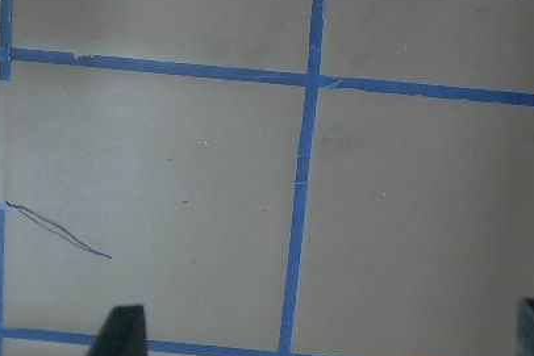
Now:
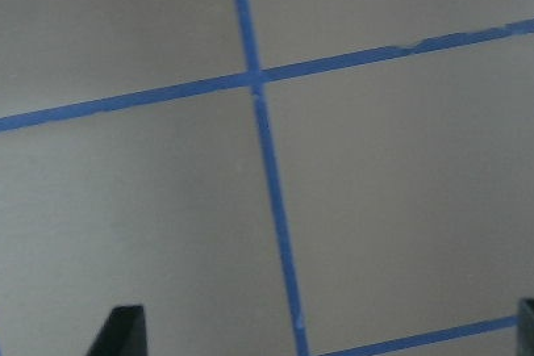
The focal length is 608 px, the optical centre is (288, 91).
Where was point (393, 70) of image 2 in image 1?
out of view
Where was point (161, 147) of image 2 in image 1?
[505, 145]
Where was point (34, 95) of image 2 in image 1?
[415, 68]
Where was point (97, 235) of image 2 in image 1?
[421, 208]
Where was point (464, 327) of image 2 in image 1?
out of view
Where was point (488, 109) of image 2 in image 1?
out of view
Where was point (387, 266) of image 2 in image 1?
out of view
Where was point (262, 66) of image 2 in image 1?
out of view
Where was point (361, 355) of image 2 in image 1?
out of view
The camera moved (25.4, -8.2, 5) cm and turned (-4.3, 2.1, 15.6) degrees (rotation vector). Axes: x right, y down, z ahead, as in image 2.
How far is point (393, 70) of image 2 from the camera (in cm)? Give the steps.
Same point in image 1: out of view, so can't triangulate
Depth by eye: about 45.3 cm
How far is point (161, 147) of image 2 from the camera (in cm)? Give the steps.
Same point in image 1: (505, 145)
Lens distortion: small
With the camera's turn undone = (505, 145) rotated by (4.3, -2.1, -15.6) degrees = (481, 43)
Shift in x = 481 - 161 = 320 px
Pixels from centre = 481 - 288 = 193 px
Depth = (focal length * move right - pixels from centre * move ahead) / shift = (608 * 25.4 - 193 * 5) / 320 = (15443.2 - 965) / 320 = 14478.2 / 320 = 45.2 cm
